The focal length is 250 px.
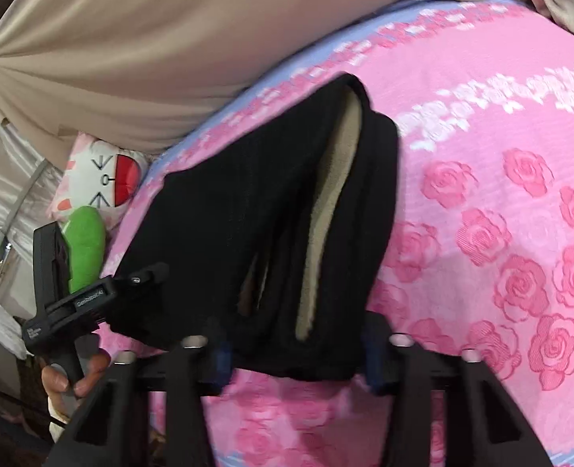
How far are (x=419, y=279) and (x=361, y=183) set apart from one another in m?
0.06

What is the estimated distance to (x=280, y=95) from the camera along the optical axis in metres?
0.38

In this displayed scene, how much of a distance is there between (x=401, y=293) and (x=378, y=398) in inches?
2.06

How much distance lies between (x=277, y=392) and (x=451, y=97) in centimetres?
25.0

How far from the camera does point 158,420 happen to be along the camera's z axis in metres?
0.15

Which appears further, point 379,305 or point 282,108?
point 282,108

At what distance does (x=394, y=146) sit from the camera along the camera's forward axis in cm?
15.1

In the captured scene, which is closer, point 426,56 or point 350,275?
point 350,275

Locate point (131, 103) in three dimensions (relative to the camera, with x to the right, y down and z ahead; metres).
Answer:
(-0.437, -0.359, 0.511)

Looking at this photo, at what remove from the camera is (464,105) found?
13.6cm

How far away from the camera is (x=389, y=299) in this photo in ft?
0.36

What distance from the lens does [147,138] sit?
657mm

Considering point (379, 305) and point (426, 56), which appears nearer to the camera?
point (379, 305)

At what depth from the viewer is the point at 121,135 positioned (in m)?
0.63

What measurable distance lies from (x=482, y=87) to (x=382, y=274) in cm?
18.6

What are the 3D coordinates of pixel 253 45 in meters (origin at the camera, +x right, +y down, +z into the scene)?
(-0.071, -0.372, 0.381)

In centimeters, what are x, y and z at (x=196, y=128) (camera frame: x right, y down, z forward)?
(-27.0, -30.7, 64.3)

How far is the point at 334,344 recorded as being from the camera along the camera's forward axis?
0.10 metres

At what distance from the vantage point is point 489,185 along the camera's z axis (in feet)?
0.33

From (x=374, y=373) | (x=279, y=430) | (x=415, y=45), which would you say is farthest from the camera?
(x=415, y=45)

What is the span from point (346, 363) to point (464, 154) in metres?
0.14

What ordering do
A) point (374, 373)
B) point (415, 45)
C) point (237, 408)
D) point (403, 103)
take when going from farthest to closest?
point (415, 45) → point (403, 103) → point (237, 408) → point (374, 373)

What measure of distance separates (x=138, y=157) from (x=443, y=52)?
910 millimetres
